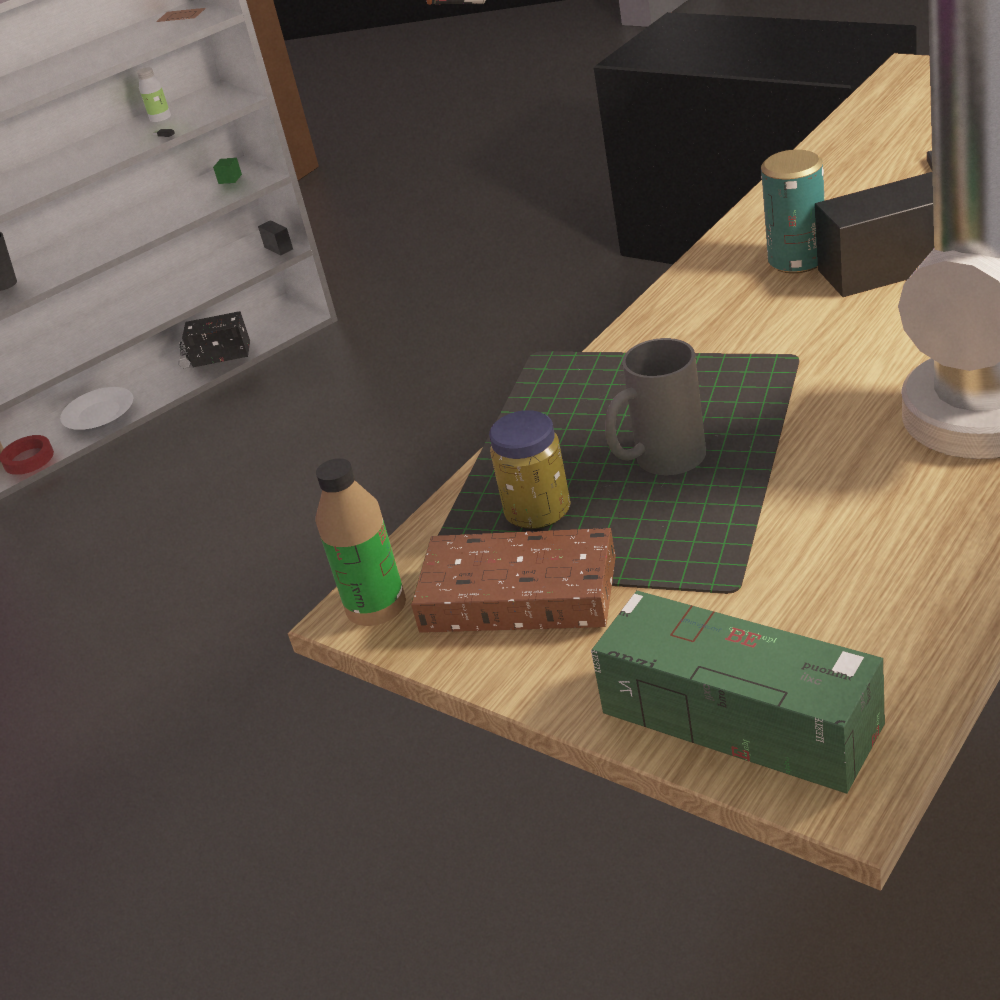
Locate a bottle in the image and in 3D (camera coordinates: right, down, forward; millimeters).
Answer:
[357, 547], at (-120, 40, 1192)

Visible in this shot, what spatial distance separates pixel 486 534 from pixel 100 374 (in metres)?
1.98

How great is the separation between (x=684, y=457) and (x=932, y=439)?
22.4cm

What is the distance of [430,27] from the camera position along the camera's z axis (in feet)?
14.96

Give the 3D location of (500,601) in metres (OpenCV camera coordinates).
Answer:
(0.000, 0.085, 1.184)

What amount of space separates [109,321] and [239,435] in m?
0.38

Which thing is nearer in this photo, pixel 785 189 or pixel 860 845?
pixel 860 845

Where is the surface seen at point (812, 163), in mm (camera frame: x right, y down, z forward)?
(336, -362, 1528)

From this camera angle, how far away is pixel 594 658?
42.27 inches

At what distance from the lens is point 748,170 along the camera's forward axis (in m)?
2.79

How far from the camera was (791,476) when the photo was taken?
1305 millimetres

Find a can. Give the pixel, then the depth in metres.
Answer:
(792,208), 1.539 metres

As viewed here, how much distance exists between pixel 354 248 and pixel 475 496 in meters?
2.13

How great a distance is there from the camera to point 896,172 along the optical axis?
174.0cm

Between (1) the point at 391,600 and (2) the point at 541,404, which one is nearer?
(1) the point at 391,600

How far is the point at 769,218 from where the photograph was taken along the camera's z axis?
1.57 m

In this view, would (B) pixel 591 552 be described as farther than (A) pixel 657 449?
No

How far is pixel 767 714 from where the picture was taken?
100.2 cm

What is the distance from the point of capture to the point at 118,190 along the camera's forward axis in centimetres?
289.2
